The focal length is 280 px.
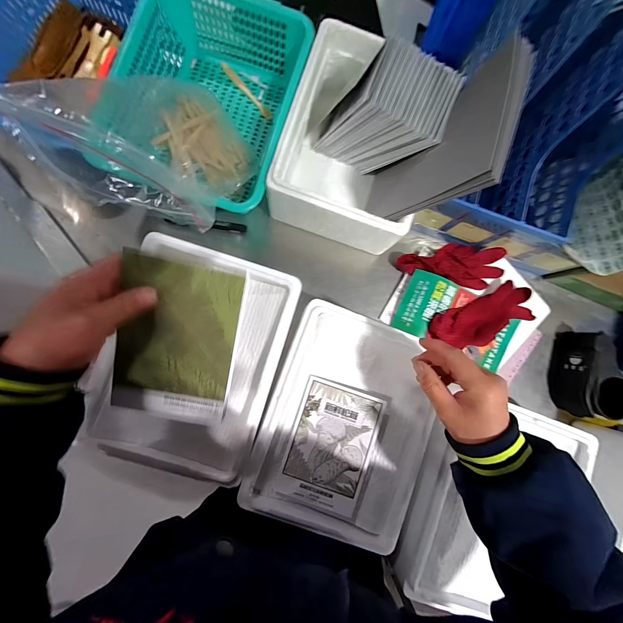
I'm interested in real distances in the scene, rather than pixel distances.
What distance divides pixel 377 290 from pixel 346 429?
0.266 metres

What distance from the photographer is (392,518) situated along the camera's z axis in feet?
1.275

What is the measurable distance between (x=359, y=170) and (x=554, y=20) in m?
0.306

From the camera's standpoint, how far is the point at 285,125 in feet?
1.376

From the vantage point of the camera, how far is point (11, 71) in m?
0.476

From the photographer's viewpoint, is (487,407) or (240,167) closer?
(487,407)

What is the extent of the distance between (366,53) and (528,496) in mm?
620

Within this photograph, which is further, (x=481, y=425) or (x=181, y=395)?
(x=181, y=395)

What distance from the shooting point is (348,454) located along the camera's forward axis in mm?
385

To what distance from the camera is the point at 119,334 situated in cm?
26.9

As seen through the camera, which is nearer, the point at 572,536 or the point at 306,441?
the point at 572,536

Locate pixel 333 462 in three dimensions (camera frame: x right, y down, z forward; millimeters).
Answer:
(30, 210, 384)

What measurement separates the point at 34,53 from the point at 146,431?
68.8 centimetres

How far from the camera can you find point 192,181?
36.9 cm

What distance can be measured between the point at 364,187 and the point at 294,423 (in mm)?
442

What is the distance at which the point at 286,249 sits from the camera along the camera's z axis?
1.773 ft

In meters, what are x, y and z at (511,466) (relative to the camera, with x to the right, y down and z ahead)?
(0.185, 0.144, 0.256)

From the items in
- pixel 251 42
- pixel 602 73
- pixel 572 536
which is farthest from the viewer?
pixel 251 42

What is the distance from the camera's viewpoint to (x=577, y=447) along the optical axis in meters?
0.421

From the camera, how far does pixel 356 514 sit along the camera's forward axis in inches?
15.50

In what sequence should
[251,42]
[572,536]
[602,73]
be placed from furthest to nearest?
1. [251,42]
2. [602,73]
3. [572,536]

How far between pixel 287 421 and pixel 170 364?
0.608 feet

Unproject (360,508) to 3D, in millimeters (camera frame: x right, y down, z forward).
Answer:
(70, 282, 395)
